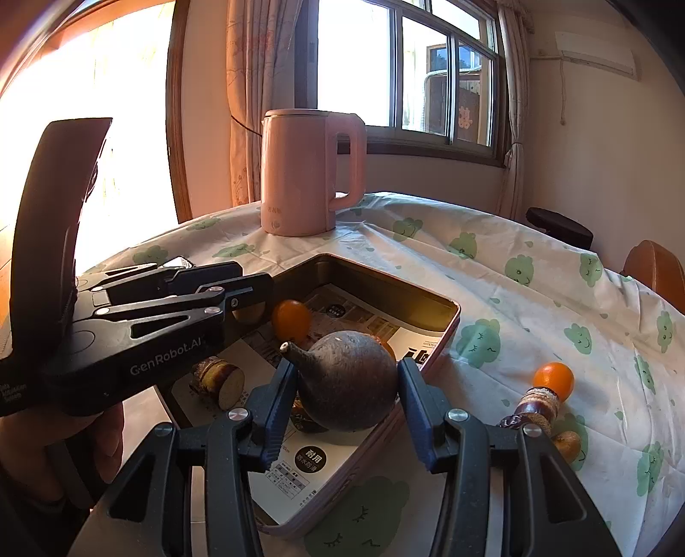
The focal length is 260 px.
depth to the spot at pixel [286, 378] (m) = 0.101
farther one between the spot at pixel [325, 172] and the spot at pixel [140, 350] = spot at pixel [325, 172]
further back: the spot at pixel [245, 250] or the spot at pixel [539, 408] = spot at pixel [245, 250]
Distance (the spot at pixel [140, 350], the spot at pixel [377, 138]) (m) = 1.441
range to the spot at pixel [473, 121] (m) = 1.549
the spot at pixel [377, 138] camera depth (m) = 1.206
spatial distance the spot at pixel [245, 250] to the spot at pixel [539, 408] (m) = 0.408
